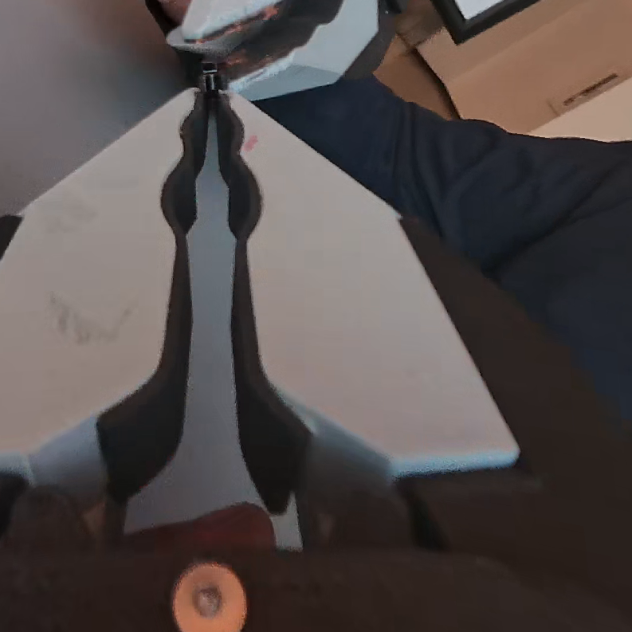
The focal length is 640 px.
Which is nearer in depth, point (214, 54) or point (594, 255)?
point (214, 54)

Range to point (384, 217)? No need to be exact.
~0.10m

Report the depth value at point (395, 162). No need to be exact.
~0.49m

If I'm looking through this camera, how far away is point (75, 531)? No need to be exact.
~0.06m

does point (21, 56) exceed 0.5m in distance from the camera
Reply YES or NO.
NO

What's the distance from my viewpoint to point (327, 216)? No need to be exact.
~0.10m

